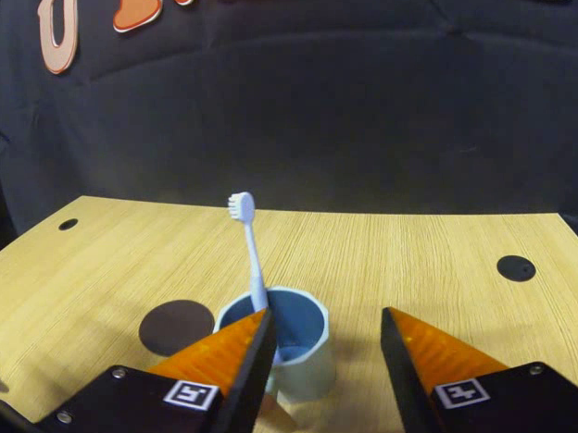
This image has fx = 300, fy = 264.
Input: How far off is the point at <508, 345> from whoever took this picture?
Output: 7.9 inches.
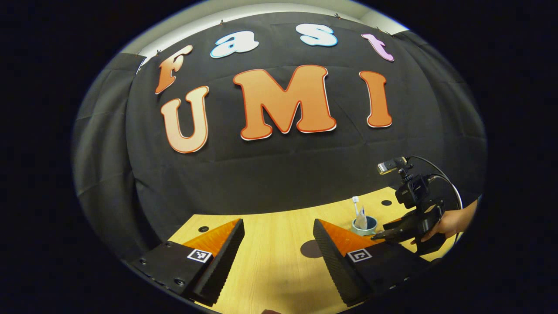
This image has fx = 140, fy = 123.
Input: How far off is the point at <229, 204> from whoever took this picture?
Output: 25.2 inches.
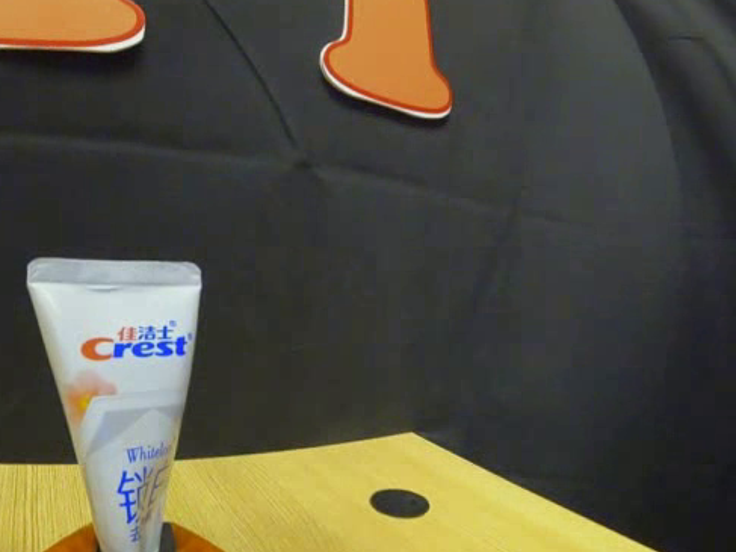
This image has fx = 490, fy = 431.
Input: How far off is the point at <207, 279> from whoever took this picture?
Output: 15.8 inches.
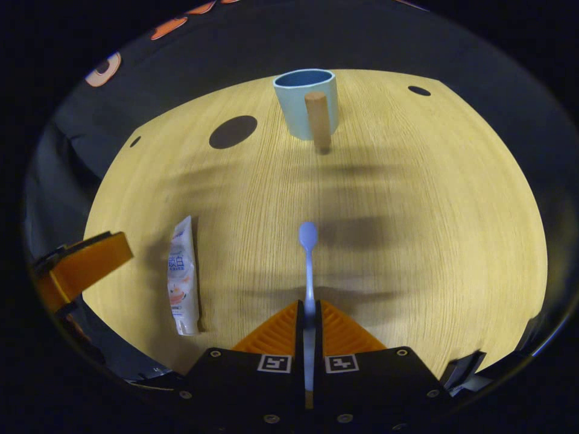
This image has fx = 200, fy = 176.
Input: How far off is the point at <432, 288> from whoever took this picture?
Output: 5.6 inches.
